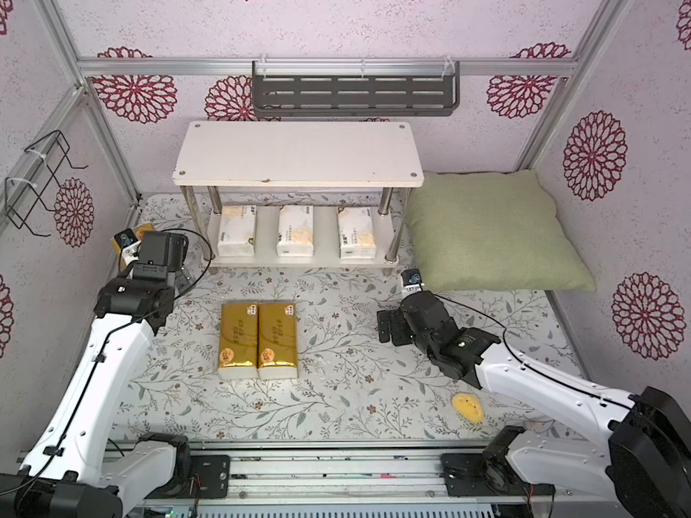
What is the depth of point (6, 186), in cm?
73.3
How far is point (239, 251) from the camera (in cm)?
99.1
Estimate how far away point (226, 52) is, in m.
0.94
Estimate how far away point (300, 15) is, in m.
0.88
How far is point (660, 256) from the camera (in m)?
0.77
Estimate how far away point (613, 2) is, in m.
0.84
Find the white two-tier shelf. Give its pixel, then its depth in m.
(274, 194), 1.249 m
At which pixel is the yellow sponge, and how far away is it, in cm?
(470, 406), 82.0 cm
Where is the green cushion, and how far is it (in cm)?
(472, 232), 98.2 cm
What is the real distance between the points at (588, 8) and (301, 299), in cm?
92.7
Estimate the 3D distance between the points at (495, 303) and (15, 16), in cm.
121.6
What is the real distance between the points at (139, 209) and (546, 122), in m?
1.20
